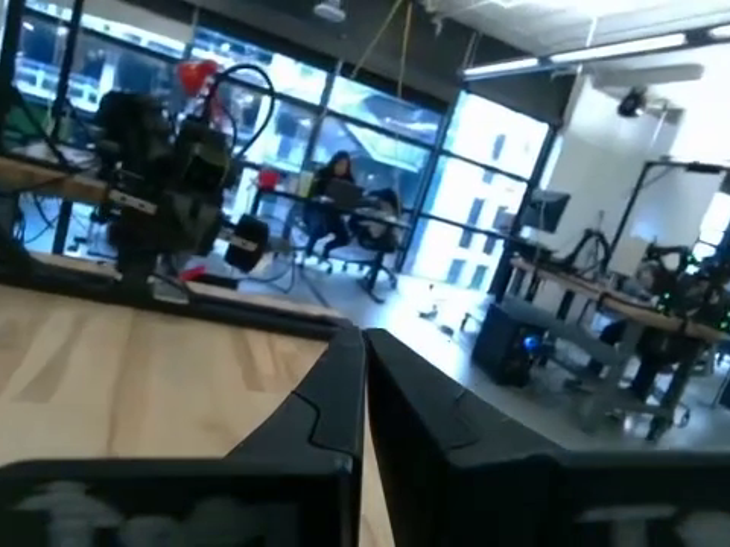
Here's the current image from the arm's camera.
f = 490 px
Input: Say which is more distant from the camera: the seated person at (339, 169) or pixel (701, 175).
[A] pixel (701, 175) [B] the seated person at (339, 169)
Output: [B]
Input: Ranking pixel (361, 193) and pixel (724, 263) by distance from the camera, which comes out farther?
[A] pixel (724, 263) [B] pixel (361, 193)
Output: [B]
Input: From the camera, how far is pixel (478, 108)?
[A] 2.92 meters [B] 15.11 meters [C] 8.73 meters [D] 5.05 meters
Output: [D]
Input: how far away is pixel (143, 269) from the camera in this shot
[A] 1.06 meters [B] 0.71 meters
Output: [B]
